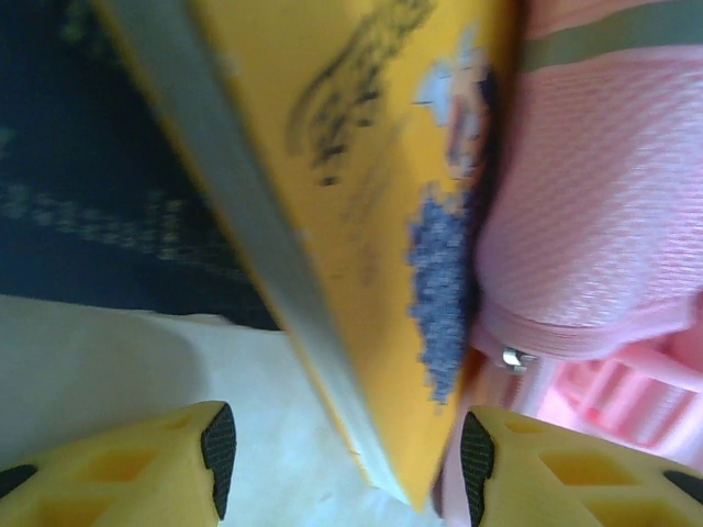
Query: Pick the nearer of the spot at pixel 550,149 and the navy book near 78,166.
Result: The navy book near 78,166
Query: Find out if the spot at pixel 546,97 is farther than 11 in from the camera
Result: No
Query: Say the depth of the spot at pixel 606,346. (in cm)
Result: 12.1 cm
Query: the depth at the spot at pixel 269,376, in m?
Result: 0.118 m
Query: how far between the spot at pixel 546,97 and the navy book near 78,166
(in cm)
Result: 10.9 cm
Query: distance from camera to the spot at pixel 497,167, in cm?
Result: 13.8 cm
